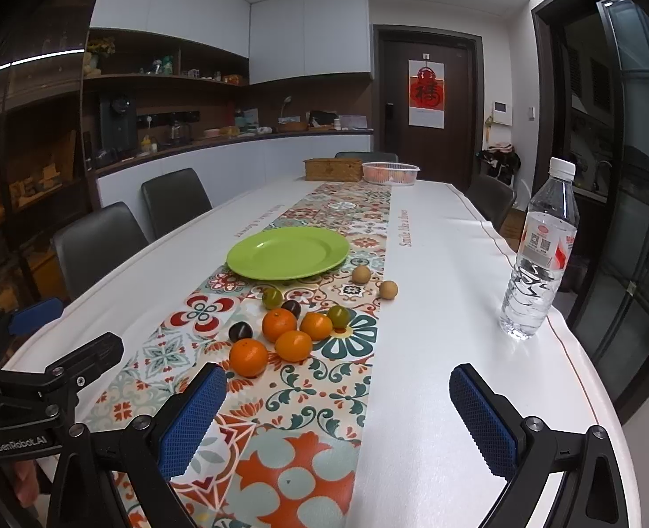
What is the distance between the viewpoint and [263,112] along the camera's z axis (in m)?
2.254

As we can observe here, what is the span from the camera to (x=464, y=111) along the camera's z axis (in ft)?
6.534

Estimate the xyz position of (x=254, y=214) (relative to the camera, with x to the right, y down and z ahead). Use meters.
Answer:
(-0.203, -0.144, 0.770)

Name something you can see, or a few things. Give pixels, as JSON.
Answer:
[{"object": "shelves", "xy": [47, 156]}]

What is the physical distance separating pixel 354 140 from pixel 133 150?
1585mm

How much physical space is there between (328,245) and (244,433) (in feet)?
1.215

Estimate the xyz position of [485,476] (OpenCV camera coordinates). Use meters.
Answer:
(0.126, 0.166, 0.137)

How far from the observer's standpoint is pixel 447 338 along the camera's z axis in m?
0.290

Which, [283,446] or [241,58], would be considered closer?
[283,446]

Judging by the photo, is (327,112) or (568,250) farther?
(327,112)

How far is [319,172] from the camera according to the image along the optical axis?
1204 millimetres

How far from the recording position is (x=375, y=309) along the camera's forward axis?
34.8cm

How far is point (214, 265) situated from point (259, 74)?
7.004ft

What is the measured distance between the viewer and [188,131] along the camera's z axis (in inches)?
62.90

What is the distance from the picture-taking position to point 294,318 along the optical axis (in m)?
0.300

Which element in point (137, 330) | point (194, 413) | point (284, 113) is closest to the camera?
point (194, 413)

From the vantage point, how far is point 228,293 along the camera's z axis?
0.398 metres

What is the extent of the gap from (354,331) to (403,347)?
0.061 m
